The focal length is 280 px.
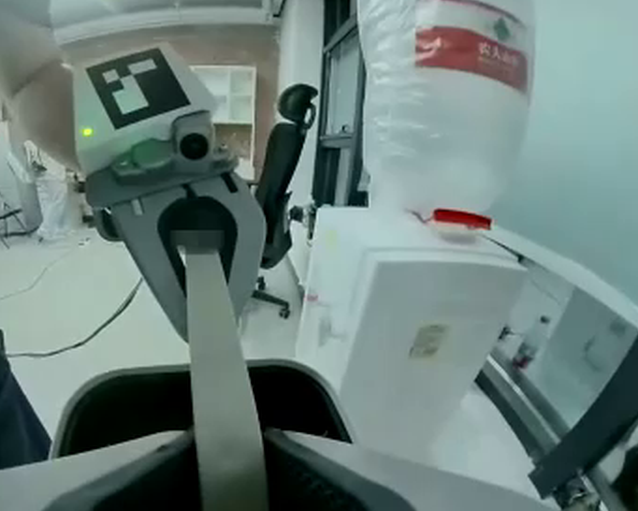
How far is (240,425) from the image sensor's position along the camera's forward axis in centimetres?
9.0

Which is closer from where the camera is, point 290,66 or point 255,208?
point 255,208

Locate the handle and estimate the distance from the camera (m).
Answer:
[219, 431], 0.087 m

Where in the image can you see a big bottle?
(444,38)

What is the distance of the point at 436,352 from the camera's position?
449mm

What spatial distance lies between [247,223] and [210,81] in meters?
3.496

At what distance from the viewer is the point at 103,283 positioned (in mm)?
1629

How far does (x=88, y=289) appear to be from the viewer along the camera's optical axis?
154.4 centimetres

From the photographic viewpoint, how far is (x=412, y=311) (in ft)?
1.320

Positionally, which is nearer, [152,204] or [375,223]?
[152,204]

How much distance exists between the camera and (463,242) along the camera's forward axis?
43.4 cm

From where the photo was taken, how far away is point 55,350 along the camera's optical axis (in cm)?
98.8

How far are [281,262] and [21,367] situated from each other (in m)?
1.949

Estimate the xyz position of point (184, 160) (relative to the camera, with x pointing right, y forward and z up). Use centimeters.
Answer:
(-8.2, 16.3, 6.3)

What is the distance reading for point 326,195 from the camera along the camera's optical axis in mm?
2700

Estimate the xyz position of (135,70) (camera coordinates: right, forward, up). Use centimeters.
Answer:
(-10.8, 14.2, 12.6)

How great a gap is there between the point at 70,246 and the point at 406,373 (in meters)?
3.131

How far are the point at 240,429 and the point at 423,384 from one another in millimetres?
470

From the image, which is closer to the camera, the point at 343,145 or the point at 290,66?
the point at 343,145
